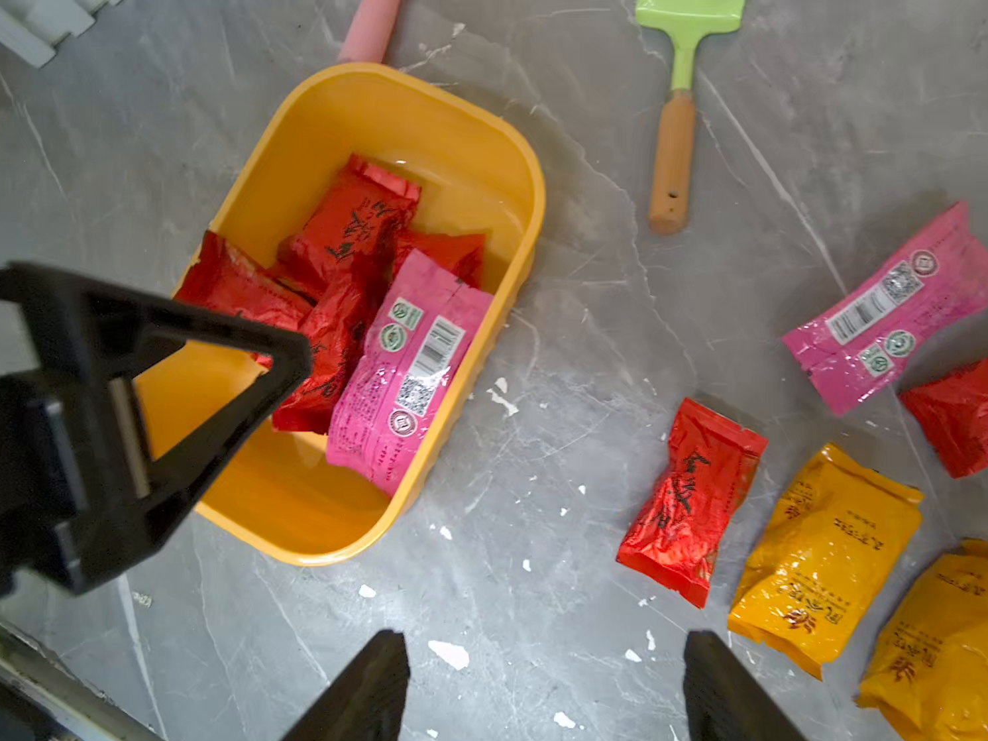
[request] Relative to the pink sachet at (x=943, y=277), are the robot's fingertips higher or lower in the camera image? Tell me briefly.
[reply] The robot's fingertips are lower in the camera image.
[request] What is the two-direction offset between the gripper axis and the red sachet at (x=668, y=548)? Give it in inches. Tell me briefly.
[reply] Shift 2.9 in right and 3.6 in down.
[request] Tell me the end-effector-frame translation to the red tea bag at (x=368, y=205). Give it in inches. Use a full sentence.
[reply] The red tea bag at (x=368, y=205) is 4.3 in left, 2.5 in up and 9.4 in forward.
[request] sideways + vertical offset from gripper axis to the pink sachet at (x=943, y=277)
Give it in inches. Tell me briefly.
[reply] Go 8.8 in right and 1.3 in up.
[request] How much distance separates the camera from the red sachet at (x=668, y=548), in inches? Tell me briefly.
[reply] It's 9.8 in away.
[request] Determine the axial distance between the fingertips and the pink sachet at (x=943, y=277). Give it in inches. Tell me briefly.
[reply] 7.5 in along the approach axis.
